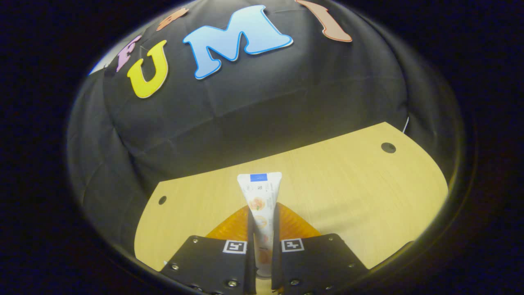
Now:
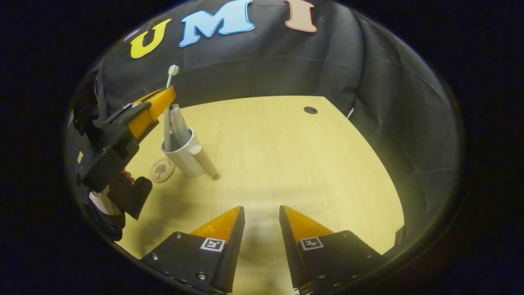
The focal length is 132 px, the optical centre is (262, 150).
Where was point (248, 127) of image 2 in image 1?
[344, 195]
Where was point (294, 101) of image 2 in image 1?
[366, 138]
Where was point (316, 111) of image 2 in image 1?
[394, 148]
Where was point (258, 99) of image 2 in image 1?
[328, 143]
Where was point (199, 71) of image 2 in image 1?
[238, 114]
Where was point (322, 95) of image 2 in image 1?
[383, 120]
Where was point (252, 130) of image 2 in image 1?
[351, 199]
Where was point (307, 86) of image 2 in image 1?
[369, 113]
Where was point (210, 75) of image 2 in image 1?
[255, 118]
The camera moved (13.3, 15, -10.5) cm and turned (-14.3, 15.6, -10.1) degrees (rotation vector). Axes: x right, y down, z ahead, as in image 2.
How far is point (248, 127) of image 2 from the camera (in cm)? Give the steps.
Same point in image 1: (344, 195)
Lens distortion: too large to triangulate
Depth by eye ≈ 39.8 cm
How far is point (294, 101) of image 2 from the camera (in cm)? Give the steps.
Same point in image 1: (366, 138)
Lens distortion: too large to triangulate
Depth by eye ≈ 51.1 cm
